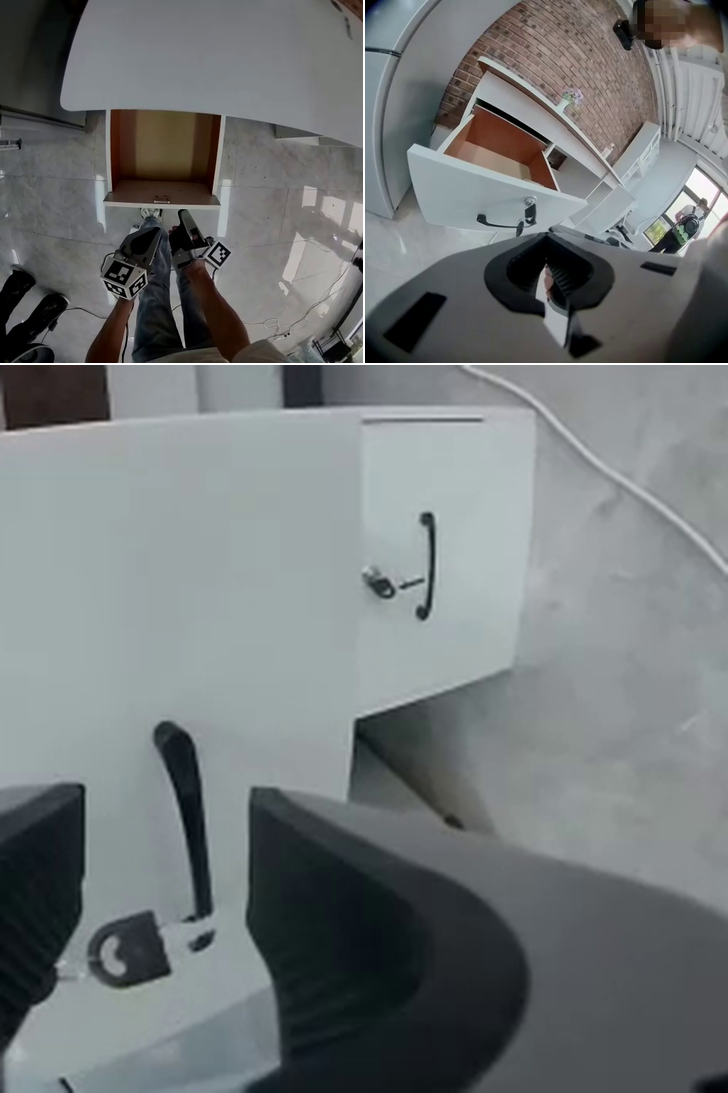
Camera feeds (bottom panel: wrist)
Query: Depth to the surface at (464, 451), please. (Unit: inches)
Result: 18.5 inches.
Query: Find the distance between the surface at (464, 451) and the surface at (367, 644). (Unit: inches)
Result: 9.0 inches.
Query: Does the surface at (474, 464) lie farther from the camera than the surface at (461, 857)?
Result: Yes.
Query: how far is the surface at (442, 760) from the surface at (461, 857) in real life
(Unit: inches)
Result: 30.7 inches.
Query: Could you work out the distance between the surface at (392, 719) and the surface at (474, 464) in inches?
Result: 21.2 inches.
